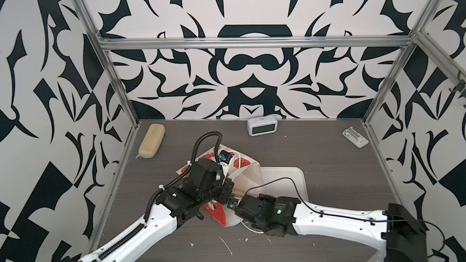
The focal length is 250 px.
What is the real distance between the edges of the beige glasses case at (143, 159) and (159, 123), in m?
0.192
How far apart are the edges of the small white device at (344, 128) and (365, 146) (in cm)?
12.0
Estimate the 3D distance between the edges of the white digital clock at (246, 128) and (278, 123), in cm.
15.2
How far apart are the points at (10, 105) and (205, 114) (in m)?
0.752
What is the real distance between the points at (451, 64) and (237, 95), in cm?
78.8
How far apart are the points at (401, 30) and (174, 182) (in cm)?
100.3
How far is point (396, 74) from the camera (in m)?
1.037
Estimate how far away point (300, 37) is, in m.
0.953
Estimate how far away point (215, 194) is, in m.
0.670
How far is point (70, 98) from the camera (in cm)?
82.3
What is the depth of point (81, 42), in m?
0.889
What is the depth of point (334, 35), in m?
0.951
